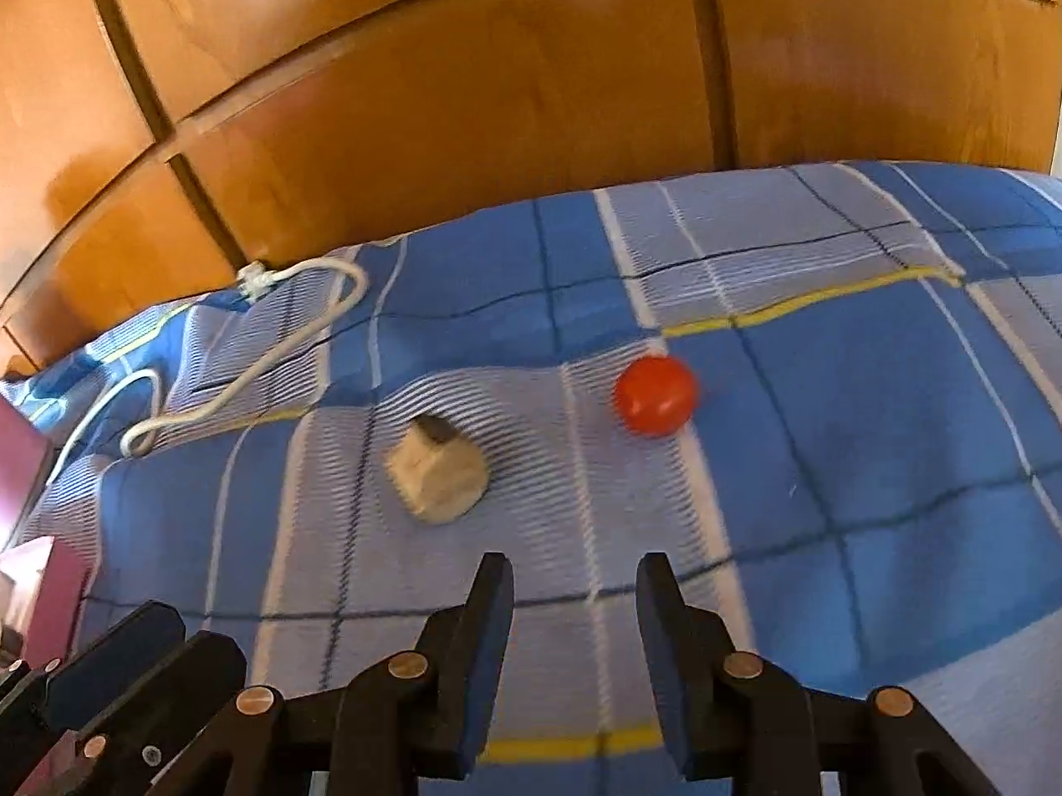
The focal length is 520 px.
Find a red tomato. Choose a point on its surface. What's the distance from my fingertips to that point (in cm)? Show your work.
Where the fingertips would meet: at (577, 571), depth ≈ 12.9 cm
Red tomato: at (656, 395), depth ≈ 17.2 cm
Forward = object depth - fingertip depth = 17.2 - 12.9 = 4.3 cm
Right of the fingertips ≈ 2.7 cm
Down from the fingertips ≈ -4.8 cm
Total distance = √(forward² + right² + down²) = √(4.3² + 2.7² + (-4.8)²) = 7.0 cm
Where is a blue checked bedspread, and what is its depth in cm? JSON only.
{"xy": [958, 466], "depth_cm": 14.0}
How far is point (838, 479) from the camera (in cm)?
15.2
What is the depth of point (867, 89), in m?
0.269
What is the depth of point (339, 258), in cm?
28.6
